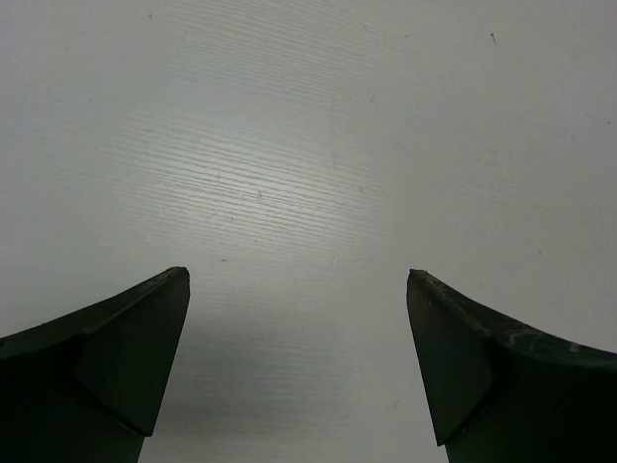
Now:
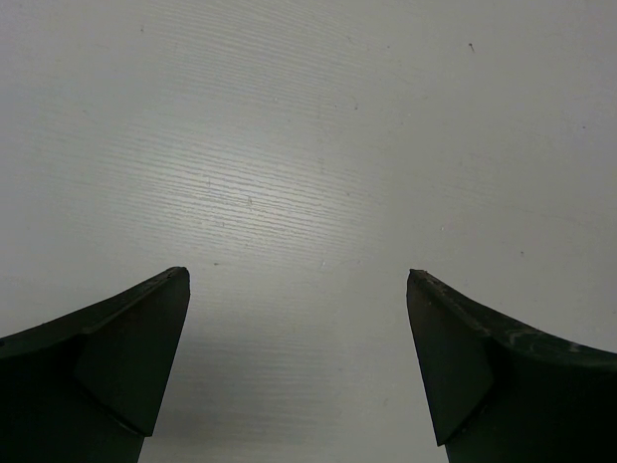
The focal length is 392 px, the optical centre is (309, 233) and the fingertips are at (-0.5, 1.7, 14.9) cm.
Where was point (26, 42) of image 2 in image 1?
[30, 27]
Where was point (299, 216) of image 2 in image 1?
[310, 212]
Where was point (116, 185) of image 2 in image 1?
[124, 178]
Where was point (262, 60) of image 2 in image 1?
[274, 48]
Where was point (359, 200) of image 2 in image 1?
[372, 196]
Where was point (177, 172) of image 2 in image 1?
[185, 165]
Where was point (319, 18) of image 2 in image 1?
[335, 5]
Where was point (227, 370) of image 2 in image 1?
[234, 368]
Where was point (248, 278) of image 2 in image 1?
[257, 275]
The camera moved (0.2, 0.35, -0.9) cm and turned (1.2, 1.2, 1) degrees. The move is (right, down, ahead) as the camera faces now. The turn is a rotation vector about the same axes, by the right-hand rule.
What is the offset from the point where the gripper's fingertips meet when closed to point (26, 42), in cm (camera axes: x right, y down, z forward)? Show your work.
Same point in image 1: (30, 27)
Lens distortion: small
Without the rotation = (30, 27) rotated by (-1.2, -1.2, -1) degrees = (17, 39)
Shift in x = 17 - 26 = -9 px, too small to triangulate
Estimated depth ≈ 25.5 cm
Right of the camera ≈ -18.7 cm
Down from the camera ≈ -12.6 cm
Offset = (right, down, depth) - fingertips = (-18.7, -12.6, 25.5) - (-0.5, 1.7, 14.9) = (-18.2, -14.3, 10.6) cm
If I closed now, would that point be between the fingertips? no
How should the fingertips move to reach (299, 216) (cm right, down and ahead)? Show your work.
Same point in image 1: (310, 212)
Lens distortion: small
Without the rotation = (310, 212) rotated by (-1.2, -1.2, -1) degrees = (301, 220)
Shift in y = 220 - 216 = 4 px, too small to triangulate
Estimated depth ≈ 30.0 cm
Right of the camera = (x - centre x) * depth / focal length = (299 - 309) * 30.0 / 392 = -0.8 cm
Down from the camera = (y - centre y) * depth / focal length = (216 - 233) * 30.0 / 392 = -1.3 cm
Offset = (right, down, depth) - fingertips = (-0.8, -1.3, 30.0) - (-0.5, 1.7, 14.9) = (-0.3, -3.0, 15.1) cm
If I closed now, would that point be between the fingertips? no
